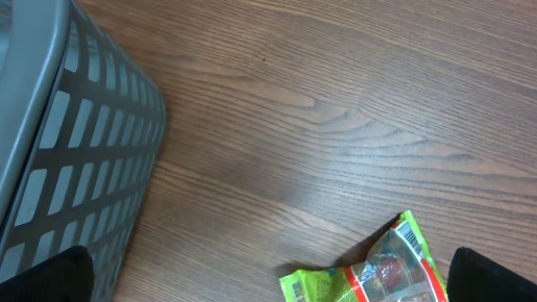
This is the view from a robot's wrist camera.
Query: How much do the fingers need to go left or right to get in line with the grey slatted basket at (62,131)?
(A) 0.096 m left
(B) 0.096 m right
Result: (A)
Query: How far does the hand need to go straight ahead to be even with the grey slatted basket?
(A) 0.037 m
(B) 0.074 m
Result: (B)
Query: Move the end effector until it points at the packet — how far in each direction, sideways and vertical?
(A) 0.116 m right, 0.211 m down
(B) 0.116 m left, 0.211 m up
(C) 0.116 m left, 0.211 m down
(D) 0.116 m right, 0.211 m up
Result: (A)
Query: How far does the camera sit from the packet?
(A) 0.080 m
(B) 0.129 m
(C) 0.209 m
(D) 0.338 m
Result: (D)
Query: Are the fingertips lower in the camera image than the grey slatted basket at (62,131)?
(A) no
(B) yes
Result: (B)
